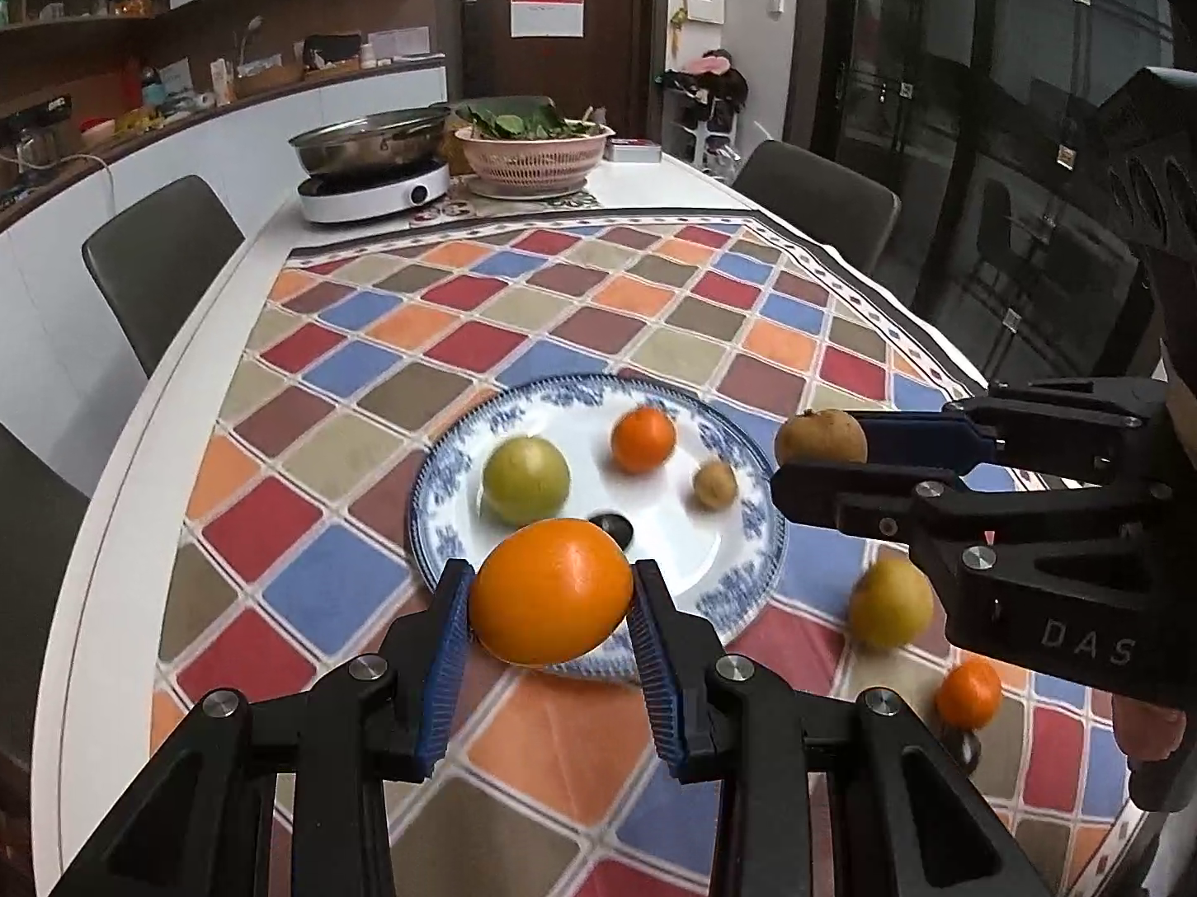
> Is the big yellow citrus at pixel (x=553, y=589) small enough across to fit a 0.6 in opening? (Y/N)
N
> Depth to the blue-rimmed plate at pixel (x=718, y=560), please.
26.3 cm
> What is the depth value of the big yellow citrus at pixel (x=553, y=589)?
10.0 cm
